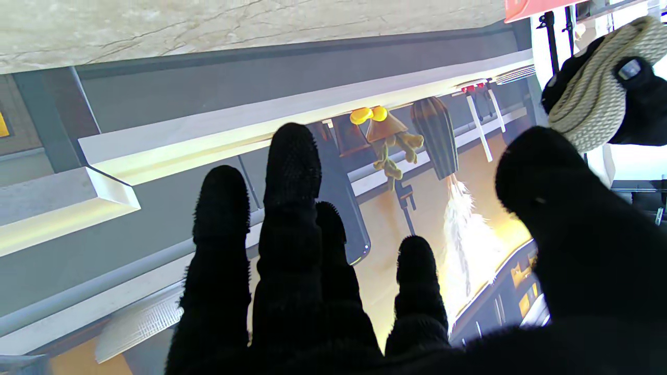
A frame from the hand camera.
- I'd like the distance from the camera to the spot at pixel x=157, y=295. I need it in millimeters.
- around 351 millimetres
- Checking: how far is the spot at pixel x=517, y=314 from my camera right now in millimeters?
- around 796 millimetres
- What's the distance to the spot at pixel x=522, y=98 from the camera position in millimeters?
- around 902 millimetres
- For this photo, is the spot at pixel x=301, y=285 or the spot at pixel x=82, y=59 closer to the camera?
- the spot at pixel x=301, y=285
